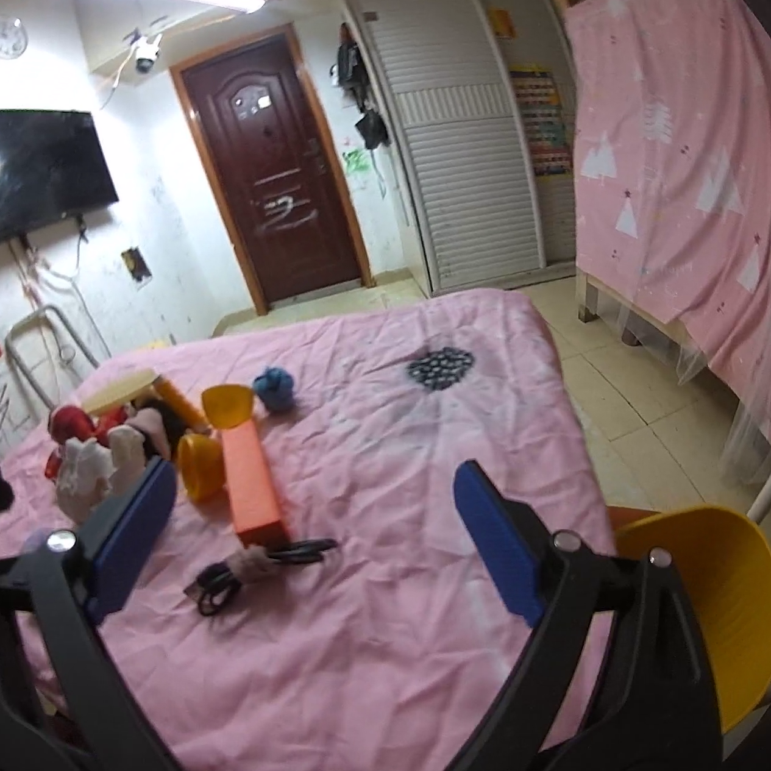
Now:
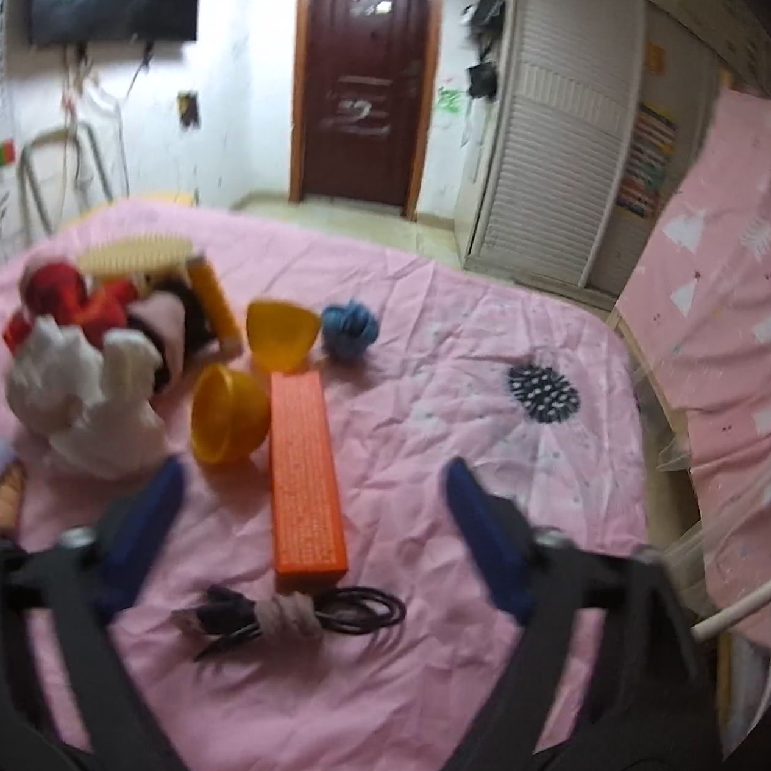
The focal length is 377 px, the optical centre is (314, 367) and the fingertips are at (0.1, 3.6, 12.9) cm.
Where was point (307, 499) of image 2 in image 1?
[251, 490]
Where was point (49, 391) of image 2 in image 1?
[84, 479]
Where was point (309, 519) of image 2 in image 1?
[252, 500]
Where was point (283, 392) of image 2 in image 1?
[229, 438]
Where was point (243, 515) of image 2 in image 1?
[225, 523]
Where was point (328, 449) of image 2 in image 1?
[264, 460]
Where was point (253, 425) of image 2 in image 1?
[213, 463]
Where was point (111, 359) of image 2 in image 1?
[114, 444]
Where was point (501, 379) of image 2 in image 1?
[402, 373]
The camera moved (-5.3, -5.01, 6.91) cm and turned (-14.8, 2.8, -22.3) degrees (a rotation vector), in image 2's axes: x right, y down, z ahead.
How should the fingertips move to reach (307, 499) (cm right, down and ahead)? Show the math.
In image 1: (251, 490)
Lens distortion: small
Corrected for the turn = (251, 490) rotated by (14.8, -2.8, 22.3) degrees = (213, 357)
Shift in y = 357 - 499 = -142 px
Pixels from centre = 357 - 367 = -10 px
Depth = (focal length × move down - pixels from centre × move ahead) / shift = (377 × (-5.01) - (-10) × 6.91) / (-142) = (-1888.77 - (-69.1)) / (-142) = -1819.67 / (-142) = 12.8 cm
Right of the camera ≈ -0.2 cm
Down from the camera ≈ 4.7 cm
Offset = (right, down, depth) - fingertips = (-0.2, 4.7, 12.8) - (0.1, 3.6, 12.9) = (-0.3, 1.1, -0.1) cm
Between the fingers? yes
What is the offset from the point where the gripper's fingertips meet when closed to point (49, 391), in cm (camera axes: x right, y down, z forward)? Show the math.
In image 1: (84, 479)
Lens distortion: large, but it mostly cancels out here
Corrected for the turn = (84, 479) rotated by (14.8, -2.8, 22.3) degrees = (54, 283)
Shift in y = 283 - 391 = -108 px
Pixels from centre = 283 - 367 = -84 px
Depth = (focal length × move down - pixels from centre × move ahead) / shift = (377 × (-5.01) - (-84) × 6.91) / (-108) = (-1888.77 - (-580.44)) / (-108) = -1308.33 / (-108) = 12.1 cm
Right of the camera ≈ -10.4 cm
Down from the camera ≈ 1.0 cm
Offset = (right, down, depth) - fingertips = (-10.4, 1.0, 12.1) - (0.1, 3.6, 12.9) = (-10.5, -2.6, -0.8) cm
Between the fingers? no
